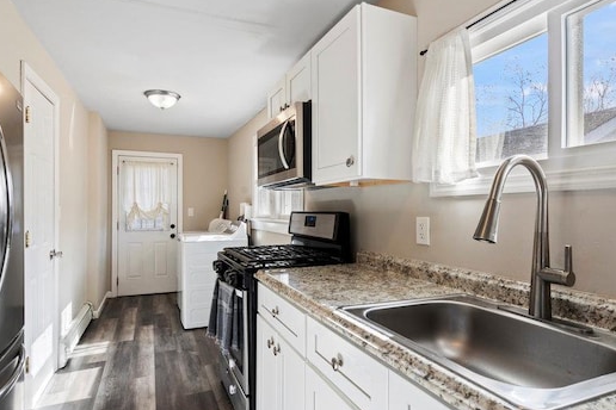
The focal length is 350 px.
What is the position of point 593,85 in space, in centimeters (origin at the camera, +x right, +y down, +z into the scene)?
(83, -35, 105)

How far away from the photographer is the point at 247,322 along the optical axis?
70.9 inches

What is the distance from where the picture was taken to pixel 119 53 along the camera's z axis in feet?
7.67

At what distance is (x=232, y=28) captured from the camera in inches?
81.1

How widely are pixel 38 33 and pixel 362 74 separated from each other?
6.64 ft

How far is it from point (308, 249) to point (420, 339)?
1163 millimetres

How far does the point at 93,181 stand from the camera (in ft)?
12.4

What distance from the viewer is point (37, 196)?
2.13m

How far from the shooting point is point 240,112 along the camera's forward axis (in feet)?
12.6

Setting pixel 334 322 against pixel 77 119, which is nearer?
pixel 334 322

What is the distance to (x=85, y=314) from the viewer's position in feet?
10.9

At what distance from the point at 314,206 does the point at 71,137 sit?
88.4 inches

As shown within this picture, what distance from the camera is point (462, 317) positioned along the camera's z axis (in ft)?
3.89

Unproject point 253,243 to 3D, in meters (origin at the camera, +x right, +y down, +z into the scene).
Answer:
(-0.62, 0.44, 3.95)

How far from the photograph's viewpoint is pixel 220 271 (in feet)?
7.12

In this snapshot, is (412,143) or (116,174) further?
(116,174)

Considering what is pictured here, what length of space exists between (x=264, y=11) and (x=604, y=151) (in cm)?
166

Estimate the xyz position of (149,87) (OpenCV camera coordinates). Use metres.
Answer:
(-1.39, -1.03, 3.00)

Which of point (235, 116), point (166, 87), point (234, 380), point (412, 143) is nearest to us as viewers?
point (412, 143)

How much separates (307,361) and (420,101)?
3.65 feet

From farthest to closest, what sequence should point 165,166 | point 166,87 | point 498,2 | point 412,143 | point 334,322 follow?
point 165,166, point 166,87, point 412,143, point 498,2, point 334,322

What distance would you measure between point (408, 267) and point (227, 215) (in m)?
3.83

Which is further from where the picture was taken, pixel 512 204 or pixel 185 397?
pixel 185 397
